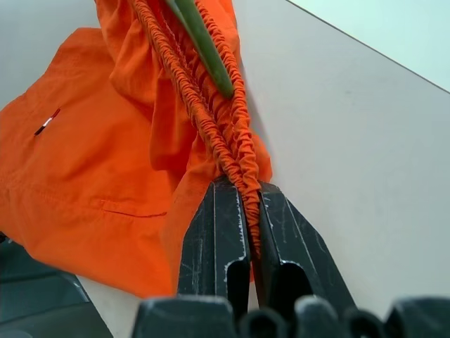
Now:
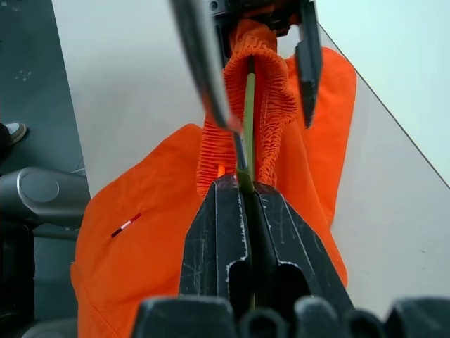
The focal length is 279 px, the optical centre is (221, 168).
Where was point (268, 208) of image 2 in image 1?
on the gripper
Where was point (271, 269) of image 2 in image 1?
on the gripper
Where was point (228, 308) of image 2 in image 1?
on the gripper
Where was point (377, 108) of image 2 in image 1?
out of view
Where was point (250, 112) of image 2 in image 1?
moved
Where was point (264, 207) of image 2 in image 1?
on the gripper
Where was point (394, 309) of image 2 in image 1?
on the gripper
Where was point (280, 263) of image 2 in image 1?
on the gripper
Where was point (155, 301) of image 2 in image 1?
on the gripper
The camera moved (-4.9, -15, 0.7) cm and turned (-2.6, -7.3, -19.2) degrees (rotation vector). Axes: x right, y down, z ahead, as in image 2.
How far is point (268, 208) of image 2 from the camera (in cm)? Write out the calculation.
In image 1: it moves with the camera, so can't triangulate
Depth by eye ≈ 7.1 cm
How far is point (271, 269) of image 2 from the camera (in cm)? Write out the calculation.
In image 1: it moves with the camera, so can't triangulate
Depth by eye ≈ 6.0 cm
